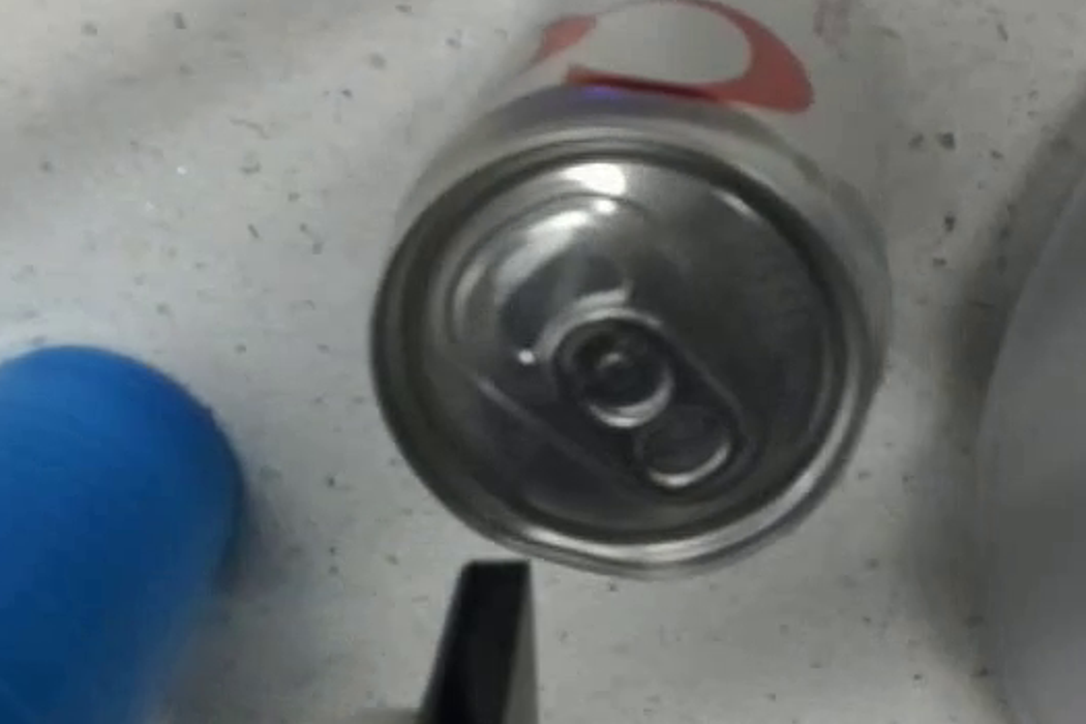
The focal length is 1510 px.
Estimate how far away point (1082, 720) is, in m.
0.30
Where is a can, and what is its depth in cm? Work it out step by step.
Location: (629, 327)
Edges: (430, 162), (888, 301)
Size in pixels = √((888 − 430)² + (301 − 162)²) = 479 px
Actual size ≈ 5.0 cm
Depth = focal length × actual size ÷ size in pixels = 1510 × 5.0 ÷ 479 = 15.8 cm
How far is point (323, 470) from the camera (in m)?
0.30
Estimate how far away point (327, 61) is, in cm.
25.6
